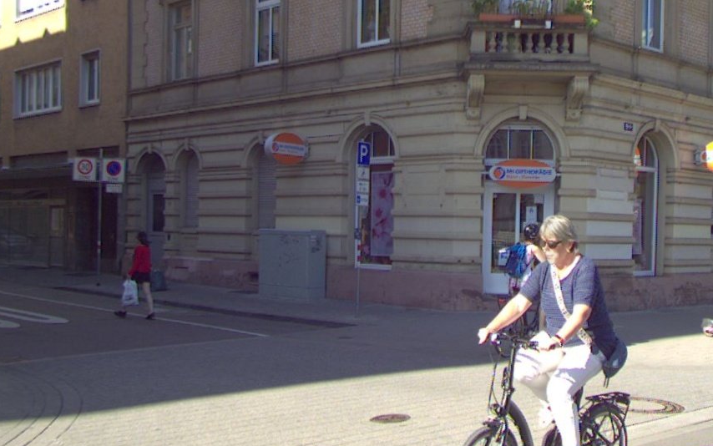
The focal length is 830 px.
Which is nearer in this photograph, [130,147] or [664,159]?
[664,159]

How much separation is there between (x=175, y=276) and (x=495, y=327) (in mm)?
18242

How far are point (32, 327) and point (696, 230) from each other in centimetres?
1382

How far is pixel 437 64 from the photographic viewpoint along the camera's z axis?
16.5 meters

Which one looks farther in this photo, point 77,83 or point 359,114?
point 77,83

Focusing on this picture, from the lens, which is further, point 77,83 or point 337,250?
point 77,83

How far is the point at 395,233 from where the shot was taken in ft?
56.3

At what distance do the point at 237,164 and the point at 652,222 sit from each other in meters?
9.97

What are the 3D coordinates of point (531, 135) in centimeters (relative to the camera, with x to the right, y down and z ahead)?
(429, -205, 2026)

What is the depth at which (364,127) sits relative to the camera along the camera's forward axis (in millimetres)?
18199

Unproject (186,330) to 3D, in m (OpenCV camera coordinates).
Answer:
(-2.70, 1.65, 13.26)

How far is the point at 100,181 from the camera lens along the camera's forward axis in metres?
25.1

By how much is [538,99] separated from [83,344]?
9.48 metres

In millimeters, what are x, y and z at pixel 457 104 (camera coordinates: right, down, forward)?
(1982, -2210, 16144)

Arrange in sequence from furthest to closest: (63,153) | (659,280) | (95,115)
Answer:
1. (63,153)
2. (95,115)
3. (659,280)

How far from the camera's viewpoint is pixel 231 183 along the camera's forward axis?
824 inches

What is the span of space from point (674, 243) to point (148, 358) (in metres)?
12.3

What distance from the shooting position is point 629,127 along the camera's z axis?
1681 cm

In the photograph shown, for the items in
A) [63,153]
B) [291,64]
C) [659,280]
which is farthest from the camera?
[63,153]

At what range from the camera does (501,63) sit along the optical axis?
49.9ft

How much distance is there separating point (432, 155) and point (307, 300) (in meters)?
4.06

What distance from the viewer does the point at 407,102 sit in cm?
1704

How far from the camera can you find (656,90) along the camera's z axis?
56.7ft
